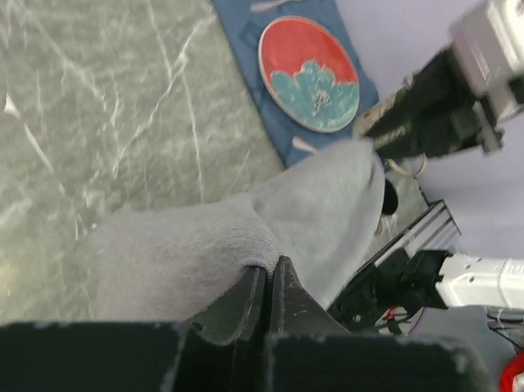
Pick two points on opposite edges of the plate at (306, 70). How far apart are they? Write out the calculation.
Real span ~ 21.8 cm
Opposite edges: (272, 23), (346, 126)
Span in pixels = sqrt((346 - 272)**2 + (126 - 23)**2) = 127 px
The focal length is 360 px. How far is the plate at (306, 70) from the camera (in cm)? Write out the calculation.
Distance = focal length * real span / span in pixels = 360 * 21.8 / 127 = 61.8 cm
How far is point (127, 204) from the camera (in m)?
0.444
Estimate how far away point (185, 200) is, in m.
0.486
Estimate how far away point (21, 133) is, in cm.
39.8
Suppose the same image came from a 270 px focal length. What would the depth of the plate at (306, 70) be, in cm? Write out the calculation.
Distance = focal length * real span / span in pixels = 270 * 21.8 / 127 = 46.3 cm
